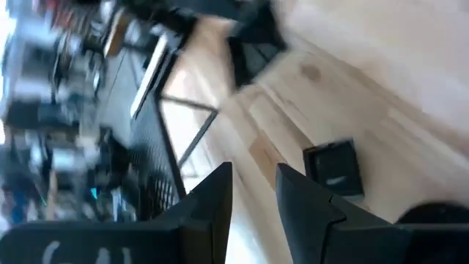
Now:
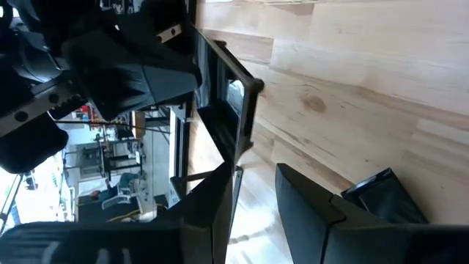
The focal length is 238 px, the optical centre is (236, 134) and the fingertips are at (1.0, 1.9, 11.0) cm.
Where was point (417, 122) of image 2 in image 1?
[388, 110]
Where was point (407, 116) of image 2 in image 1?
[381, 102]
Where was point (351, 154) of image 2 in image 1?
[323, 122]
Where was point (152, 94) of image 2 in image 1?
out of view
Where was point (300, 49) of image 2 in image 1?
[317, 19]
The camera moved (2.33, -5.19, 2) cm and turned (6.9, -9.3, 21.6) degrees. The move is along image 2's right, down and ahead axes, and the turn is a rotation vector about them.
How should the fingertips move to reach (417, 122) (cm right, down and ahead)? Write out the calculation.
Match in image 1: (388, 110)
Lens distortion: small
Corrected for the turn = (388, 110) rotated by (-6.9, 9.3, -21.6) degrees = (427, 70)
Shift in y = 70 - 122 = -52 px
Pixels from centre = 70 - 134 = -64 px
Depth = (focal length · move down - pixels from centre · move ahead) / shift = (238 · (-5.19) - (-64) · 2) / (-52) = (-1235.22 - (-128)) / (-52) = -1107.22 / (-52) = 21.3 cm
Right of the camera ≈ 16.4 cm
Down from the camera ≈ -1.0 cm
From the fingertips = (right, down, depth) - fingertips = (16.4, -1.0, 21.3) - (1.0, 1.9, 11.0) = (15.4, -2.9, 10.3) cm
Between the fingers? no
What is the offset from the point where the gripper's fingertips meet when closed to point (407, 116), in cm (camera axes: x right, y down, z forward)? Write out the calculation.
Match in image 1: (381, 102)
Lens distortion: small
Corrected for the turn = (381, 102) rotated by (-6.9, 9.3, -21.6) degrees = (415, 65)
Shift in y = 65 - 116 = -51 px
Pixels from centre = 65 - 134 = -69 px
Depth = (focal length · move down - pixels from centre · move ahead) / shift = (238 · (-5.19) - (-69) · 2) / (-51) = (-1235.22 - (-138)) / (-51) = -1097.22 / (-51) = 21.5 cm
Right of the camera ≈ 15.6 cm
Down from the camera ≈ -1.6 cm
From the fingertips = (right, down, depth) - fingertips = (15.6, -1.6, 21.5) - (1.0, 1.9, 11.0) = (14.6, -3.5, 10.5) cm
Between the fingers? no
